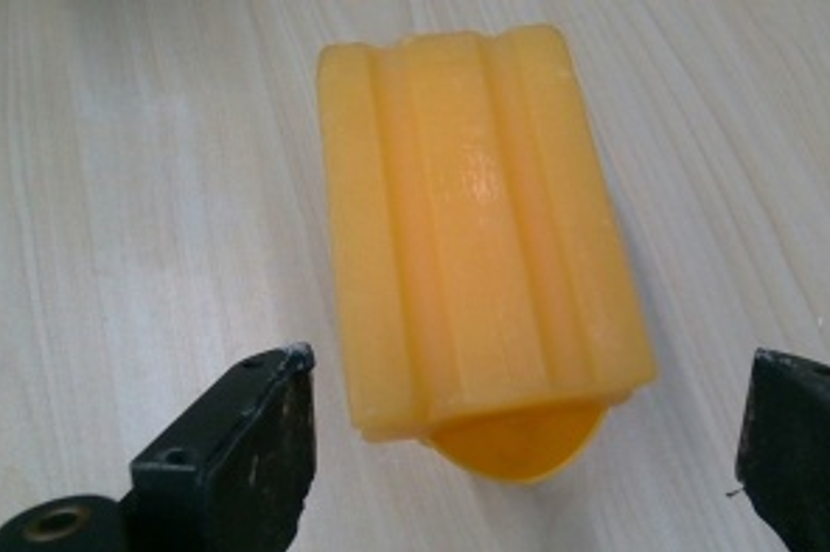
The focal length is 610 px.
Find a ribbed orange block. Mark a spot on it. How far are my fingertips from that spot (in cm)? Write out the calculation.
Where the fingertips would meet: at (515, 371), depth ≈ 11.2 cm
Ribbed orange block: at (494, 343), depth ≈ 14.1 cm
Ahead = object depth − fingertip depth = 14.1 − 11.2 = 2.9 cm
Right of the fingertips ≈ -0.2 cm
Down from the fingertips ≈ -0.5 cm
Total distance = √(ahead² + right² + down²) = √(2.9² + (-0.2)² + (-0.5)²) = 2.9 cm
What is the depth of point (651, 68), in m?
0.276
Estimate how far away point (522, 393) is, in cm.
13.9
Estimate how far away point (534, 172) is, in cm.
15.6
